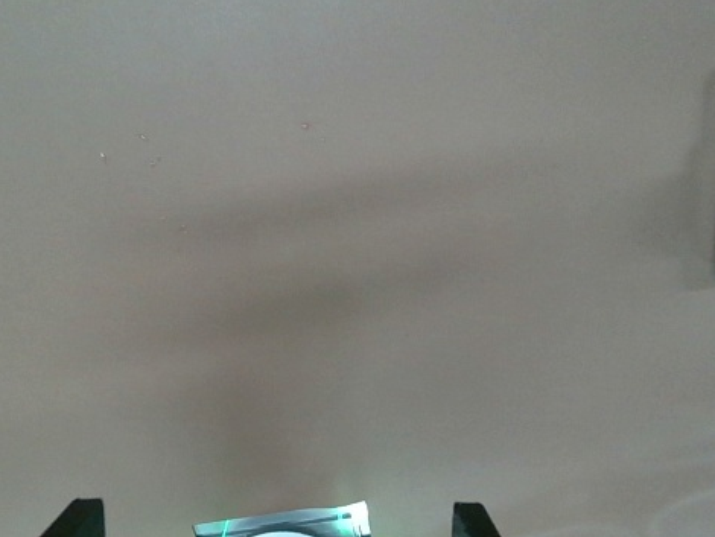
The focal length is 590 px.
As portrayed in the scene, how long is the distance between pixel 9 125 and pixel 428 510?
1.869 feet

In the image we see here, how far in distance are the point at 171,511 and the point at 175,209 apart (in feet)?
1.15

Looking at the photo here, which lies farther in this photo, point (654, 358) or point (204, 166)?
point (654, 358)

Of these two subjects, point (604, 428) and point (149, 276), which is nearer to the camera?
point (149, 276)

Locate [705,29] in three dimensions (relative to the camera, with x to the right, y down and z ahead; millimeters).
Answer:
(278, -191, 498)

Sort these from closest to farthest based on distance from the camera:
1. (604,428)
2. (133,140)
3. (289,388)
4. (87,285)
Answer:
(133,140) → (87,285) → (289,388) → (604,428)

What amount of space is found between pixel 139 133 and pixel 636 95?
1.368 feet

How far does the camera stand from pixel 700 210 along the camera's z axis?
0.56 meters

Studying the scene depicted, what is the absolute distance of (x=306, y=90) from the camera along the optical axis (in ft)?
1.59

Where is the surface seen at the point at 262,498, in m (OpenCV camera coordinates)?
(-0.105, 0.254, 0.636)

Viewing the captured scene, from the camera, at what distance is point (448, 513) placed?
665 mm

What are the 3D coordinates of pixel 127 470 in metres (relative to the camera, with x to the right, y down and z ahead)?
(-0.248, 0.218, 0.609)

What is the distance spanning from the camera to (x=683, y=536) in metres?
0.71

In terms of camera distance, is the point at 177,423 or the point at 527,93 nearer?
the point at 527,93

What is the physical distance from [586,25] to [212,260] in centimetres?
36.8

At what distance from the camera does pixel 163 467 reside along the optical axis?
611mm

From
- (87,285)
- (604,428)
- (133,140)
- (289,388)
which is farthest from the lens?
(604,428)

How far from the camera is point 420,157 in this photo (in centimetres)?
51.4

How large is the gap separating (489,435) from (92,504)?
54.0 centimetres

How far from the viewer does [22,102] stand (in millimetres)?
468

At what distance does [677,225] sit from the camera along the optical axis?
1.831ft

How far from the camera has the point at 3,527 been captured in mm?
623

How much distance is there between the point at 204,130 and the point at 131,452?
348mm
